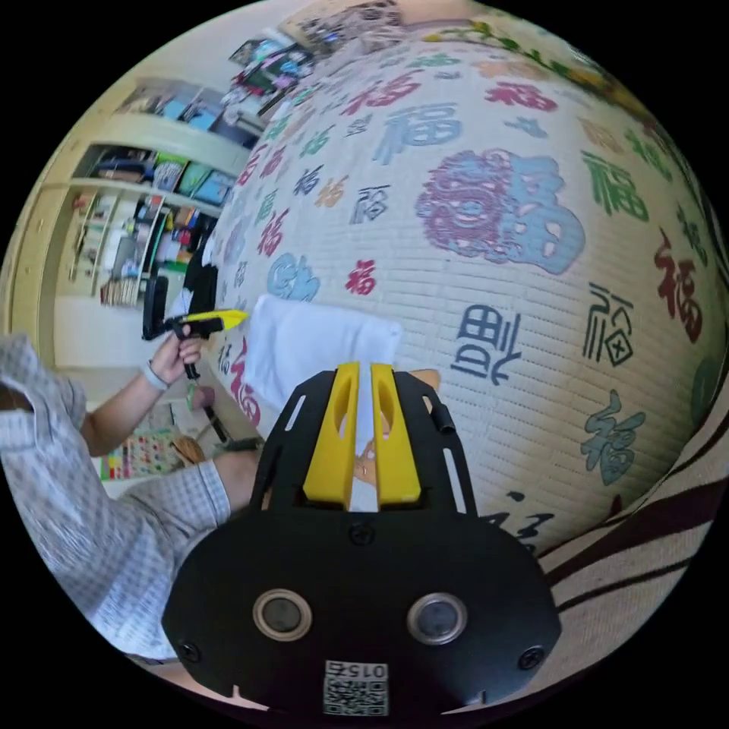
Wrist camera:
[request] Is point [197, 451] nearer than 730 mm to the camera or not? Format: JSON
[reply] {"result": false}
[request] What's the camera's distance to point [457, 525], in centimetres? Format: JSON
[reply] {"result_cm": 4.5}
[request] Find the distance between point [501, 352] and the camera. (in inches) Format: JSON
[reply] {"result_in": 7.0}
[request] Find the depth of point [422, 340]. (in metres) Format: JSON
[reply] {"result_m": 0.220}
